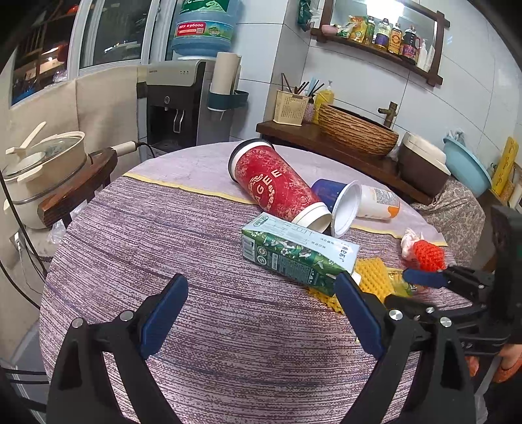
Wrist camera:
How far should the red paper cup at (277, 186) move left/right, up/down and forward/back, in the camera's frame, to reach where the green milk carton at (299, 253) is? Use inches. No need to be exact. -> right 1, down 3, back 3
Is the red paper cup wider than 2 inches across? (yes/no) -> yes
